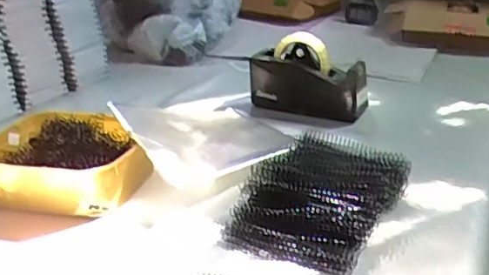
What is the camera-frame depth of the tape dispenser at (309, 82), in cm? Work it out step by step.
Edges: (249, 76), (367, 76)
Real size across the view ≈ 20.7 cm
Size in pixels = 367 − 249 = 118 px
Focal length ≈ 520 px
Depth = focal length × real size ÷ size in pixels = 520 × 20.7 ÷ 118 = 91.2 cm
